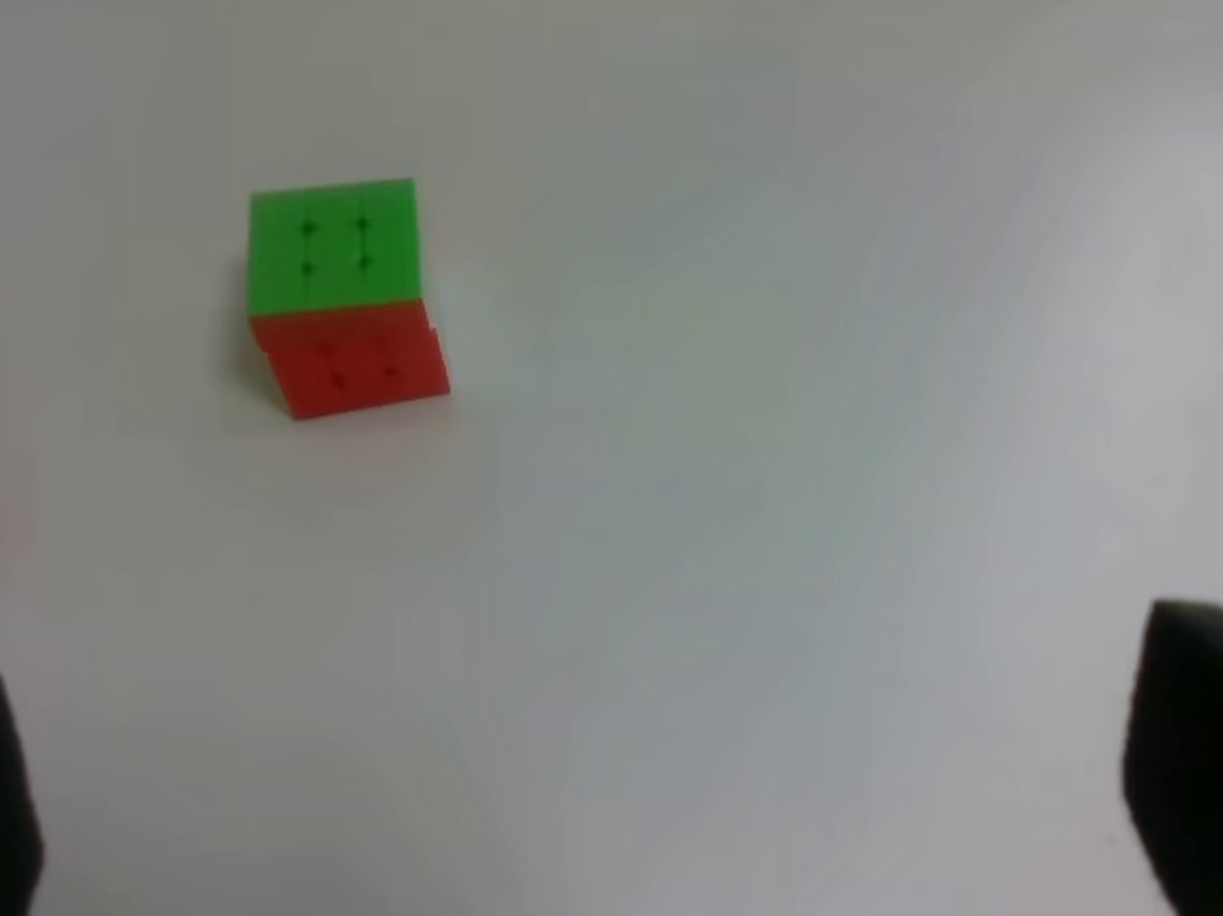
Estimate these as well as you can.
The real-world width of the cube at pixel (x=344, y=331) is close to 5.3 centimeters.
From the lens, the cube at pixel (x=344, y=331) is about 41.9 centimeters away.
